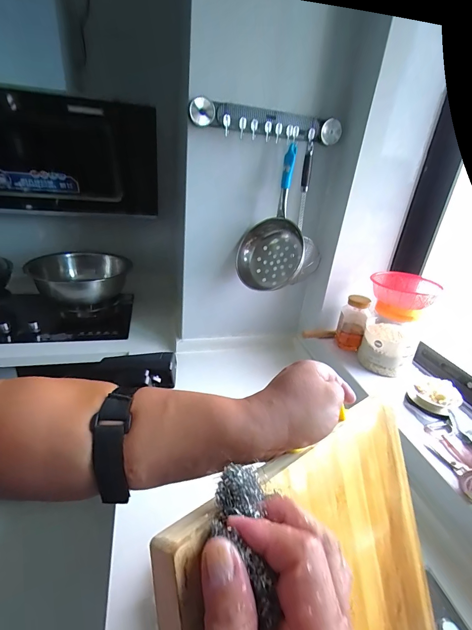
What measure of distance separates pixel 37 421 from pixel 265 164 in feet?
2.748

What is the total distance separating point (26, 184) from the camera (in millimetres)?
1194

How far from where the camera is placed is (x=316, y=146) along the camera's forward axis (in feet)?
2.822

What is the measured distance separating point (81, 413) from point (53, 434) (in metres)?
0.023

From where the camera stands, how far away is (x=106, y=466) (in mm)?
239

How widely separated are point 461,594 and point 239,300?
879mm

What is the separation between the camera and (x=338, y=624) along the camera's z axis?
0.137 m

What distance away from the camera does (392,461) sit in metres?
0.411

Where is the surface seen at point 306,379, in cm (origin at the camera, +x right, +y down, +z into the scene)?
(6.1, 5.5, 27.0)

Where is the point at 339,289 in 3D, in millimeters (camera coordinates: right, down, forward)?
(339, -83, 1036)

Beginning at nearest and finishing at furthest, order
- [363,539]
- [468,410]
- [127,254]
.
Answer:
1. [363,539]
2. [468,410]
3. [127,254]

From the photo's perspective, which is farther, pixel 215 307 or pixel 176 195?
pixel 176 195

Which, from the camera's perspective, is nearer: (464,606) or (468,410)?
(464,606)

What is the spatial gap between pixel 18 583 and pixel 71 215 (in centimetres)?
137.6

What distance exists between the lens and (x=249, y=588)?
0.149 m

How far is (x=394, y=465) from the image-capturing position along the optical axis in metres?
0.415

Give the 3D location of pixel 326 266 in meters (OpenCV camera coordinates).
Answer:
(0.299, -0.159, 1.043)

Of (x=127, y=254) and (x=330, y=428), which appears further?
(x=127, y=254)

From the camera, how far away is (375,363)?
881 millimetres

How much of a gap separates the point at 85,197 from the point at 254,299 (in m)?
0.815

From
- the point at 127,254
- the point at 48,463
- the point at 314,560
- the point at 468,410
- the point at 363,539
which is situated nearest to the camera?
the point at 314,560

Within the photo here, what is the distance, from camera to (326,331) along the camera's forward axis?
3.429 ft

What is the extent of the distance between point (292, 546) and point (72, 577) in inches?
56.53
